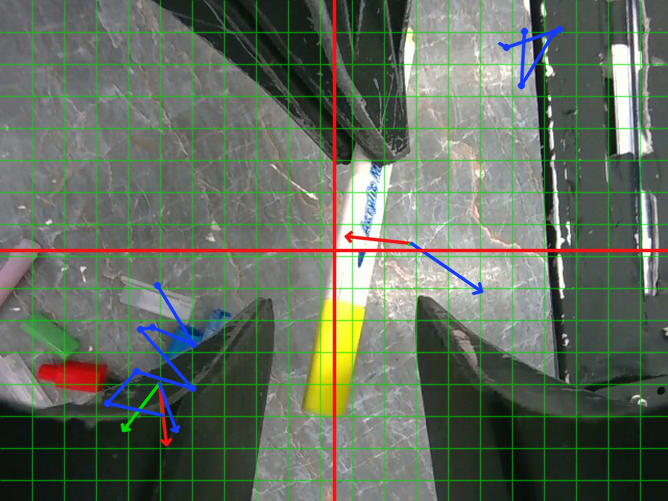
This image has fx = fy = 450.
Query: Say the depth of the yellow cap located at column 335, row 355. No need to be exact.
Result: Roughly 12 cm
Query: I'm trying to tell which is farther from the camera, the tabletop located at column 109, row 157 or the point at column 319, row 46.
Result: The tabletop located at column 109, row 157
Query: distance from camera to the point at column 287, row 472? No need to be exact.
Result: Roughly 29 cm
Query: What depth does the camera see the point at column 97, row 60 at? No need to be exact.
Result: Roughly 25 cm
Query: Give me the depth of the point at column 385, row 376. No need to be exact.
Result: Roughly 29 cm
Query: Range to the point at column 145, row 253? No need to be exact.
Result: Roughly 27 cm
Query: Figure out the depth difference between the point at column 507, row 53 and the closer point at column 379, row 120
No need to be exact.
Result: Roughly 16 cm
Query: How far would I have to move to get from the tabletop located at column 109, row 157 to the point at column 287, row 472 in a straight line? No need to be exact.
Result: Roughly 22 cm
